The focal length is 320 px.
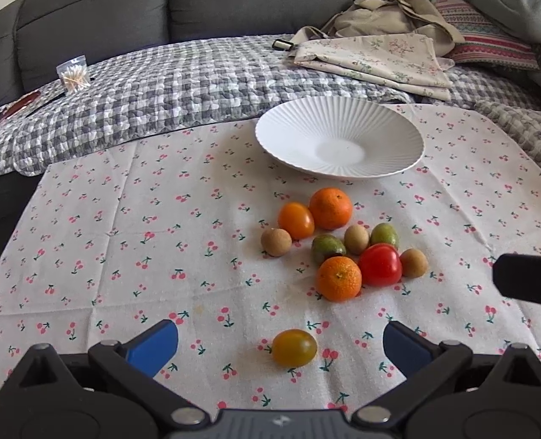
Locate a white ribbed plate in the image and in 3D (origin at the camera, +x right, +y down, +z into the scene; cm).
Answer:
(395, 134), at (17.0, -12.0, 40.1)

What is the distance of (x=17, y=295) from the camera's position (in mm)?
271

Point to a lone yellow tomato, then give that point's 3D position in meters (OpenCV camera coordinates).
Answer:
(294, 348), at (0.017, 0.089, 0.208)

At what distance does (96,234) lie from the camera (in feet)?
1.095

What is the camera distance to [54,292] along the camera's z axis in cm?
27.5

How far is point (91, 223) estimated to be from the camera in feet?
1.141

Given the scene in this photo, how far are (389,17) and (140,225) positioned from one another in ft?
2.514

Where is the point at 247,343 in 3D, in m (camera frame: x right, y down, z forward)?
(-0.019, 0.096, 0.233)

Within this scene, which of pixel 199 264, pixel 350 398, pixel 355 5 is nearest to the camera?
pixel 350 398

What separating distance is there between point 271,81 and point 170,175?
0.796 feet

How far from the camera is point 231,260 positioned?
292mm

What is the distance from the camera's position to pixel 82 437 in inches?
1.71

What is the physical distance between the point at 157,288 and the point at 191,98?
1.097 feet

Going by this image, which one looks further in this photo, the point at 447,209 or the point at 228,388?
the point at 447,209

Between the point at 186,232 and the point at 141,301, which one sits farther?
the point at 186,232

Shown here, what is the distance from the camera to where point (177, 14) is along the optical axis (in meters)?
0.800

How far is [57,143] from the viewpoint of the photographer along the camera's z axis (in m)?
0.457

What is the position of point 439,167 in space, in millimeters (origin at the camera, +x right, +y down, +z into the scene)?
(231, -77, 388)

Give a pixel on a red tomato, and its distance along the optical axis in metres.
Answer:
[380,264], 0.250 metres

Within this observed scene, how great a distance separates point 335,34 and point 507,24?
0.444 metres
